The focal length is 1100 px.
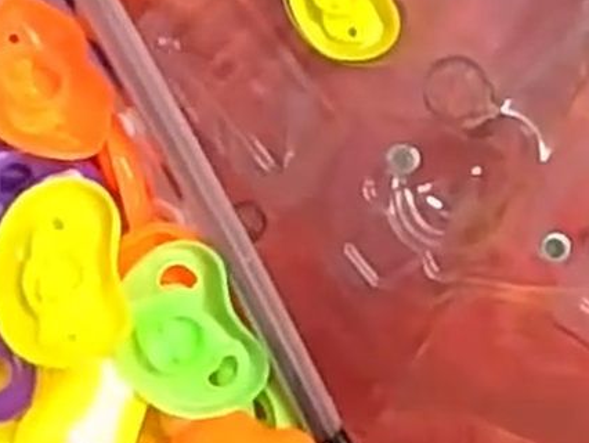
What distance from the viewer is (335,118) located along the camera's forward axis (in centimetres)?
36.6

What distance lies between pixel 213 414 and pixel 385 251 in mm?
103

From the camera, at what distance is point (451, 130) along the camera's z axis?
368 millimetres

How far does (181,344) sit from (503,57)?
159 millimetres

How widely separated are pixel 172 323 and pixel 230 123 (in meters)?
0.108

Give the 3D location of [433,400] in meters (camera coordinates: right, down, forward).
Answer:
(0.046, 0.059, 0.364)

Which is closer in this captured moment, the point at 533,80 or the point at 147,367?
the point at 147,367

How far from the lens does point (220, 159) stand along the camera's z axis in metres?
0.362

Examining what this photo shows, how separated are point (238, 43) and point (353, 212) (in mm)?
68

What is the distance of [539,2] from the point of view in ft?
1.193

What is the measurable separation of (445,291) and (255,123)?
8.4 centimetres

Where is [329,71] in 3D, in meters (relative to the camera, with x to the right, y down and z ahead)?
(0.012, -0.050, 0.365)

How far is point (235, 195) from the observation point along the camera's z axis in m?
0.365

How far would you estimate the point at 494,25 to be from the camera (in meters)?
0.366

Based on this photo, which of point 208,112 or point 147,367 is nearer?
point 147,367

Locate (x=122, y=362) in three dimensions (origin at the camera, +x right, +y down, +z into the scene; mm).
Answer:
(-42, 34, 272)

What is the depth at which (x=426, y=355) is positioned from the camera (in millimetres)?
364

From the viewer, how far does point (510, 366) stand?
0.365 metres

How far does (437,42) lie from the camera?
36.7 cm

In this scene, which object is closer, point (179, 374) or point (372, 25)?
point (179, 374)

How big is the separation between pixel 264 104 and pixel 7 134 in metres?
0.115
